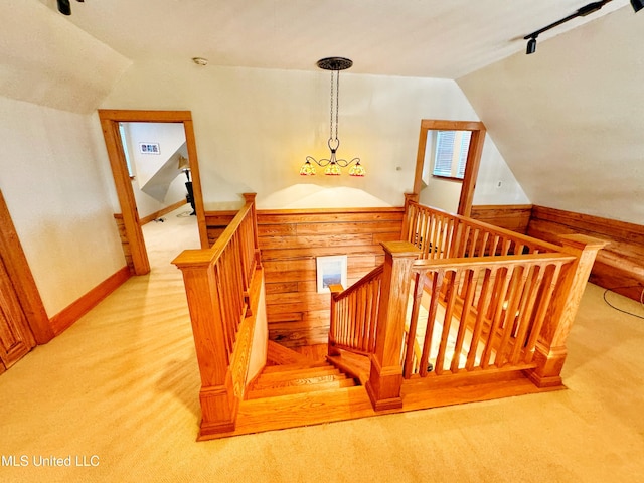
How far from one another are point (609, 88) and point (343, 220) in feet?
9.05

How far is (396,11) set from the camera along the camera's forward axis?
172 centimetres

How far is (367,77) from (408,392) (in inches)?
134

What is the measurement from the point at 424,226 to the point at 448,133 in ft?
10.7

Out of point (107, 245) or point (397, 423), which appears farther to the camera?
point (107, 245)

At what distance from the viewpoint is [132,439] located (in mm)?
1317

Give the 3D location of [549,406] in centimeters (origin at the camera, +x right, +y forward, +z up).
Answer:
(139, 149, -100)

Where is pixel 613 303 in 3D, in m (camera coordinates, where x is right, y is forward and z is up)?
(3.22, 2.71, -0.68)

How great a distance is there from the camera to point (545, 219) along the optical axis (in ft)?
12.4

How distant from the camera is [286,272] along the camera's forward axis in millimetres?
3576

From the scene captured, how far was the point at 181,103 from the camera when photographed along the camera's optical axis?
9.34ft

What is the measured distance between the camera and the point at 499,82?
2.79m

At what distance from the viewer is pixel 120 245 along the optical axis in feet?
10.2

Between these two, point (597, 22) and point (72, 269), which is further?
point (72, 269)

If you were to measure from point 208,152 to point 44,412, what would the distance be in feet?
8.77

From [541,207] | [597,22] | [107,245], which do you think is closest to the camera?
[597,22]

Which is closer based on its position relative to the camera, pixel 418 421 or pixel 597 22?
pixel 418 421

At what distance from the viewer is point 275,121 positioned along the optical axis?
3.06 metres

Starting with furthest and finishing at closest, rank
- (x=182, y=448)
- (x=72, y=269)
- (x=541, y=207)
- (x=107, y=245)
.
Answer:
(x=541, y=207) → (x=107, y=245) → (x=72, y=269) → (x=182, y=448)

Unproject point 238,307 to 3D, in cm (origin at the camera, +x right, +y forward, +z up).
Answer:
(-65, 192, -52)

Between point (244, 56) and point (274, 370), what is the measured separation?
338cm

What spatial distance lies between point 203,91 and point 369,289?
292cm

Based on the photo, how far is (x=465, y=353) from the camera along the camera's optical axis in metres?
2.58
